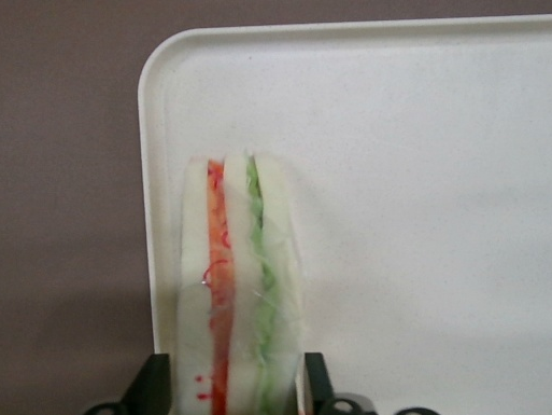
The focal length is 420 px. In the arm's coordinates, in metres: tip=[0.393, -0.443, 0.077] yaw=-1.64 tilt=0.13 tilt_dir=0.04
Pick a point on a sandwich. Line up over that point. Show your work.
Sandwich: pixel (237, 322)
Going straight down, the gripper lands at: (260, 363)
Gap right in the image ~ -0.009 m
Gap up in the image ~ 0.014 m
Image right, in the arm's axes = (cos(yaw), sin(yaw)) = (cos(-1.64), sin(-1.64)) = (-0.069, -0.998)
Image up, in the arm's axes = (-sin(yaw), cos(yaw)) = (0.998, -0.069)
Move = gap right * image right + gap up * image up = -0.009 * (-0.069, -0.998) + 0.014 * (0.998, -0.069) = (0.015, 0.008) m
New position = tip + move = (0.393, -0.443) + (0.015, 0.008) = (0.408, -0.435) m
Length of the move = sqrt(0.015**2 + 0.008**2) = 0.017 m
Lined up before the move (within 0.02 m)? 0.017 < 0.02, so yes
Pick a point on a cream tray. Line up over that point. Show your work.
Cream tray: pixel (461, 181)
Going straight down, the gripper lands at: (260, 363)
Gap right in the image ~ 0.106 m
Gap up in the image ~ 0.075 m
Image right, in the arm's axes = (cos(yaw), sin(yaw)) = (cos(-1.64), sin(-1.64)) = (-0.069, -0.998)
Image up, in the arm's axes = (-sin(yaw), cos(yaw)) = (0.998, -0.069)
Move = gap right * image right + gap up * image up = 0.106 * (-0.069, -0.998) + 0.075 * (0.998, -0.069) = (0.068, -0.111) m
New position = tip + move = (0.393, -0.443) + (0.068, -0.111) = (0.461, -0.554) m
Length of the move = sqrt(0.068**2 + (-0.111)**2) = 0.130 m
Lined up before the move (within 0.02 m)? 0.130 >= 0.02, so no
